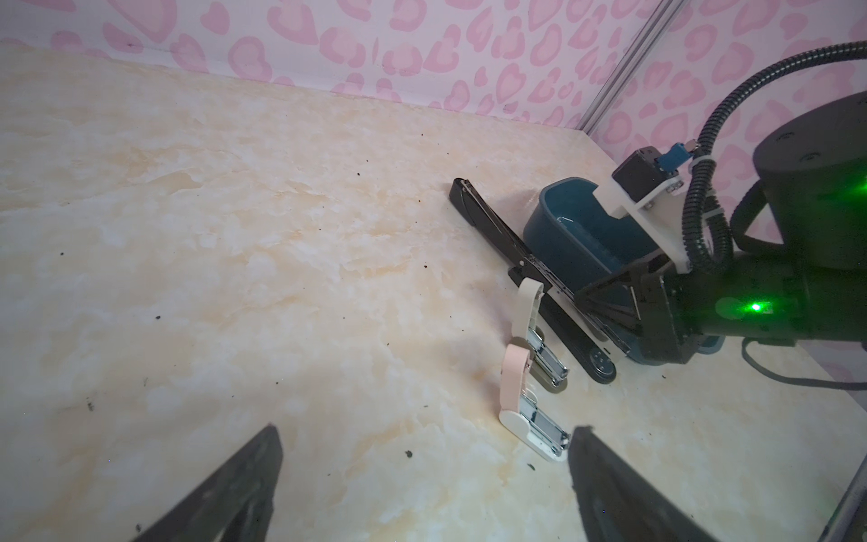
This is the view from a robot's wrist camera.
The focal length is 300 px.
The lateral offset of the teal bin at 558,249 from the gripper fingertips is 16.7 centimeters right.
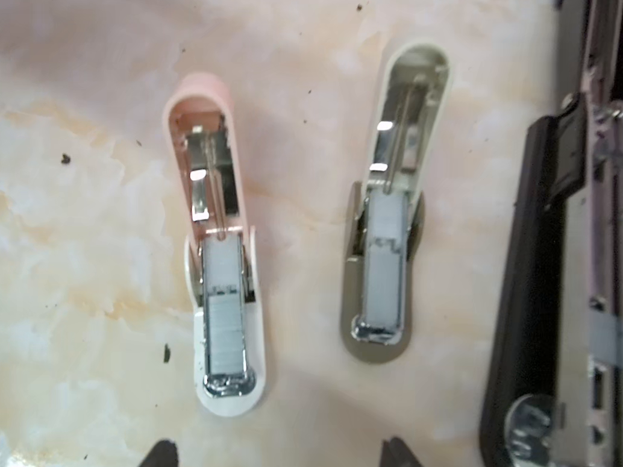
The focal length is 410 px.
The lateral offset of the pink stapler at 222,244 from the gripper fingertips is 1.9 centimeters left.
